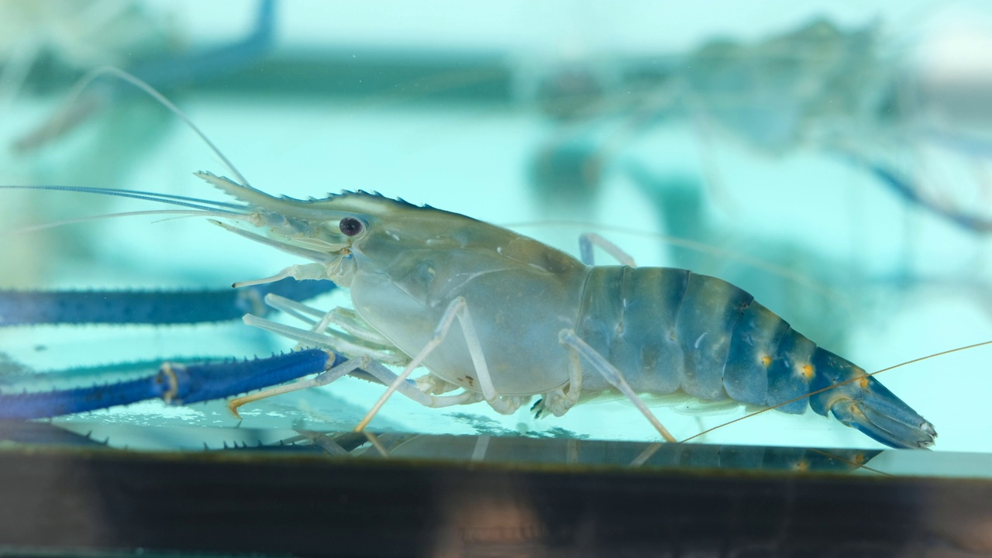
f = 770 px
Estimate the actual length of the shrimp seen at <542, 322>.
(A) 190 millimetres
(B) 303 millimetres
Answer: A
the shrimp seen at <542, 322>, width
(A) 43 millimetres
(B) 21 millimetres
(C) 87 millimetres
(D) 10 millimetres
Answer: A
